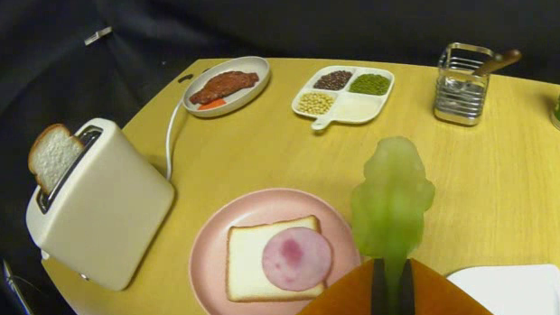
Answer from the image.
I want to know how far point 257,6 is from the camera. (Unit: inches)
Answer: 25.4 in.
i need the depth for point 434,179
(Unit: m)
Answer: 0.340 m.
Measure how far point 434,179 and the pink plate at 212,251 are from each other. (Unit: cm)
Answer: 30.2 cm.
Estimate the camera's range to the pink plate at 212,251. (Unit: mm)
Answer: 351 mm.
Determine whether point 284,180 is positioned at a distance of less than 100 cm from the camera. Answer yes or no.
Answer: Yes.
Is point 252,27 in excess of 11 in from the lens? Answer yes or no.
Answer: Yes.
